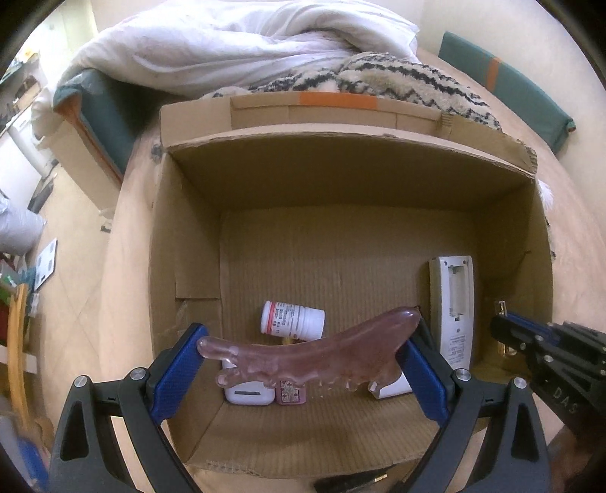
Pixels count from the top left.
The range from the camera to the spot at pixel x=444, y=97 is 10.6 inches.
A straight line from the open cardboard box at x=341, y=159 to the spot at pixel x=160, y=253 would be 4.5 inches long.
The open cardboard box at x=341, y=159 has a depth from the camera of 5.1 inches.
